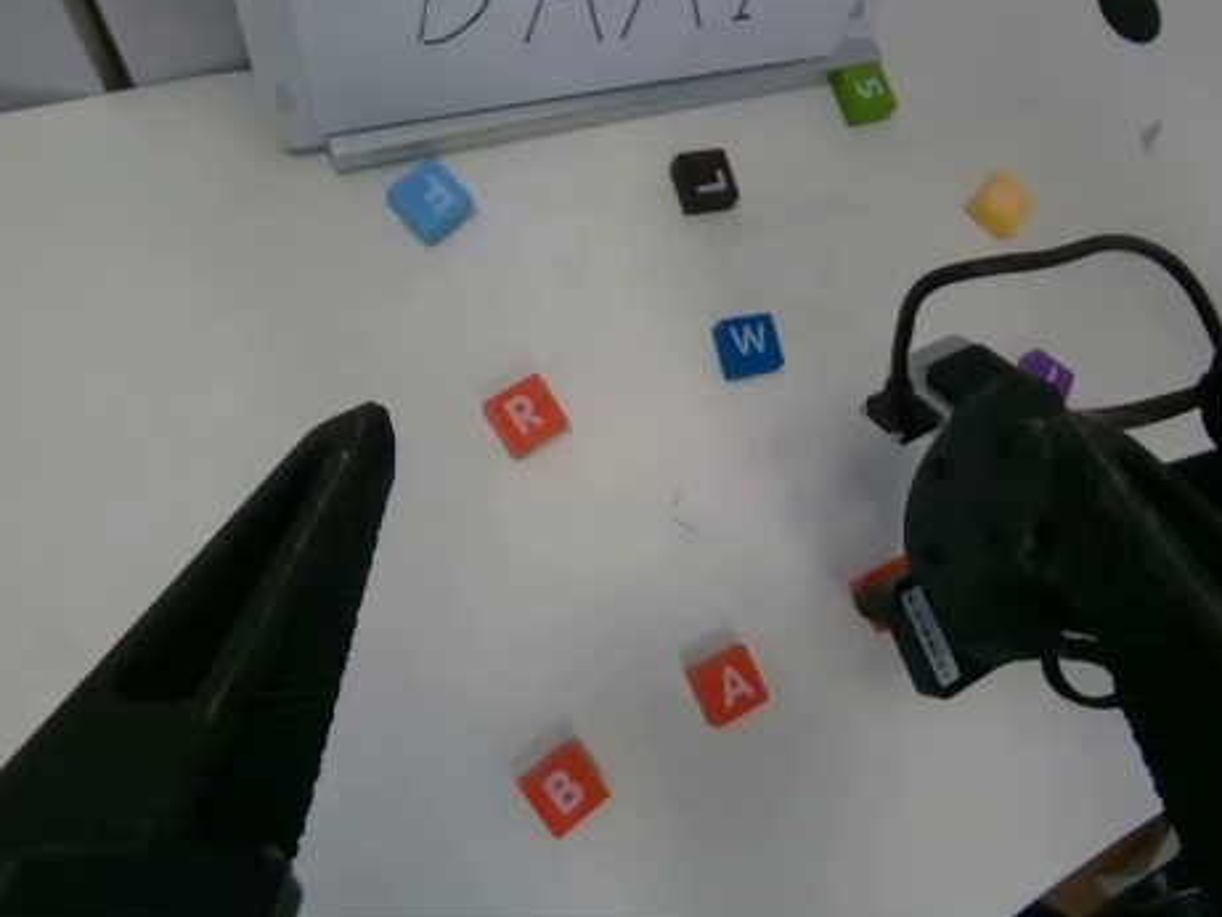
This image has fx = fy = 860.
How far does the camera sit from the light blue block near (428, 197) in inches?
16 in.
